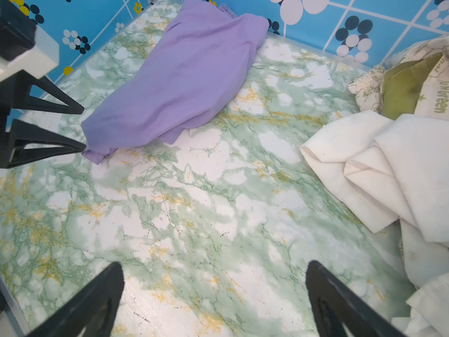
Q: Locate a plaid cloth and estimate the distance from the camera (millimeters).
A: I'd need a view that shows the plaid cloth, and this one doesn't.
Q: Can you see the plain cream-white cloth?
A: yes
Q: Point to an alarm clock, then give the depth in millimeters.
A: I can't see the alarm clock here.
